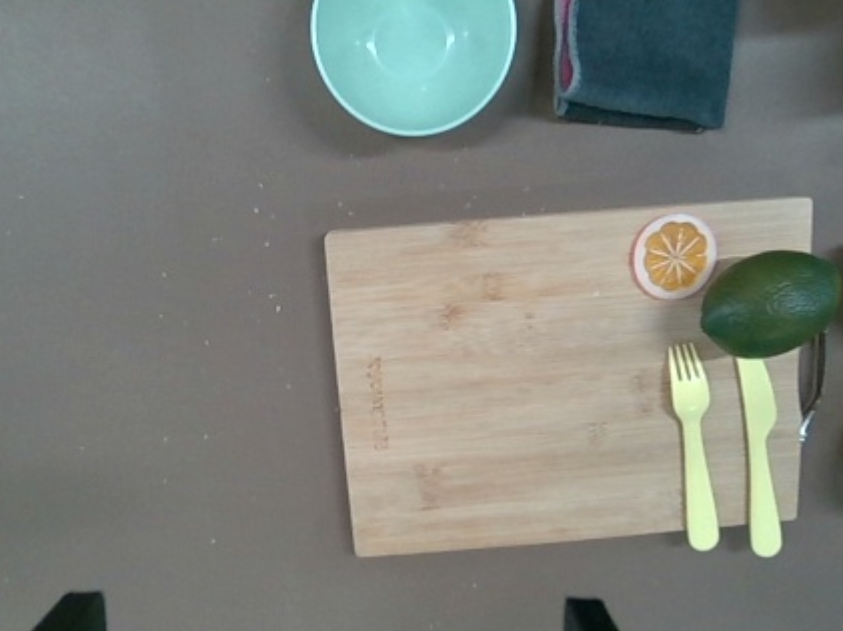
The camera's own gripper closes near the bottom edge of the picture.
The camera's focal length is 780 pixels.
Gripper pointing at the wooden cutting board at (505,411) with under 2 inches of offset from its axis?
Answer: Nope
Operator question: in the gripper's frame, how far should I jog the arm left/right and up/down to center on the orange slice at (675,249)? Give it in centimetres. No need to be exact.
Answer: 20 centimetres to the right; 7 centimetres up
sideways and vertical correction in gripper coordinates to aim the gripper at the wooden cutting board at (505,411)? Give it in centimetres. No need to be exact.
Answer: 9 centimetres to the right; 4 centimetres down
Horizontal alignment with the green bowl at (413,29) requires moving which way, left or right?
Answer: Right
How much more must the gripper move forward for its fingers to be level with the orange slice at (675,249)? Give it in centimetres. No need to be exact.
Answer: 37 centimetres
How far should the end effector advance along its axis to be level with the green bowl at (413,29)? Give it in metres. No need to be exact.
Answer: 0.35 metres
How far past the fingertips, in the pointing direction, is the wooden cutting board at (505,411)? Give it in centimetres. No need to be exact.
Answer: 38 centimetres
